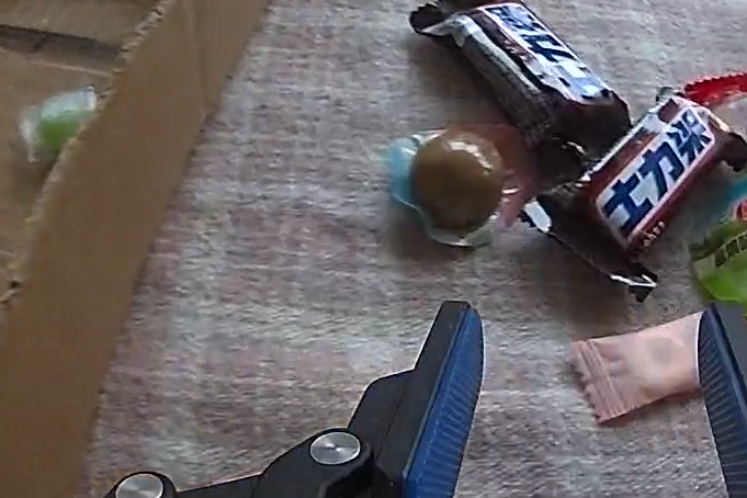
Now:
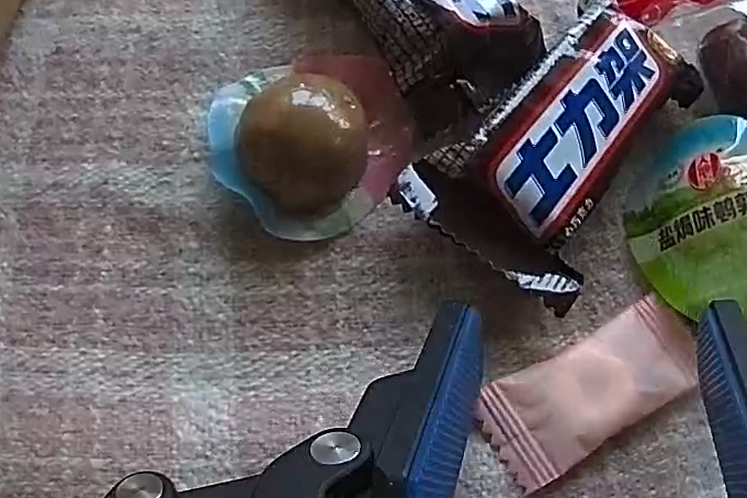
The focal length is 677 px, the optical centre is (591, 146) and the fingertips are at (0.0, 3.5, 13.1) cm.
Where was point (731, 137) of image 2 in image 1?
out of view
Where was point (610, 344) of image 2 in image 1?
[674, 330]
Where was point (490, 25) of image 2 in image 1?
[592, 104]
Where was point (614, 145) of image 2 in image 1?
[681, 187]
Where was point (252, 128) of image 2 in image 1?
[422, 166]
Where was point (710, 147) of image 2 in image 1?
out of view
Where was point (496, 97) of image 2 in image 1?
[596, 153]
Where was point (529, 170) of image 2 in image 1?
[619, 200]
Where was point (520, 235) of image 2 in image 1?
[612, 245]
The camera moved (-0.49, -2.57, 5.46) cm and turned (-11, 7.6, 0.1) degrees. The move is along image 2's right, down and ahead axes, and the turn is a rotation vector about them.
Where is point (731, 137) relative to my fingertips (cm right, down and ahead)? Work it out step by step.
Same point in image 1: out of view, so can't triangulate
Estimated depth ≈ 15.2 cm
Right of the camera = (x − centre x) × depth / focal length = (731 − 591) × 15.2 / 677 = 3.1 cm
Down from the camera = (y − centre y) × depth / focal length = (137 − 146) × 15.2 / 677 = -0.2 cm
Offset = (right, down, depth) − fingertips = (3.1, -0.2, 15.2) − (0.0, 3.5, 13.1) = (3.1, -3.7, 2.1) cm
Would the fingertips close on that exact spot? no
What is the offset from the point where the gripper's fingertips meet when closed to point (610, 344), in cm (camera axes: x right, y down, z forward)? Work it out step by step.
Same point in image 1: (674, 330)
Lens distortion: small
With the camera's turn undone = (674, 330) rotated by (11, -7.6, -0.1) degrees = (583, 195)
Disparity in y = 195 − 344 = -149 px
Pixels from centre = 195 − 146 = 49 px
Depth = (focal length × move down − pixels from centre × move ahead) / disparity = (677 × (-2.57) − 49 × 5.46) / (-149) = (-1739.89 − 267.54) / (-149) = -2007.43 / (-149) = 13.5 cm
Right of the camera ≈ 0.4 cm
Down from the camera ≈ 4.1 cm
Offset = (right, down, depth) − fingertips = (0.4, 4.1, 13.5) − (0.0, 3.5, 13.1) = (0.4, 0.6, 0.4) cm
Would the fingertips close on that exact spot? yes
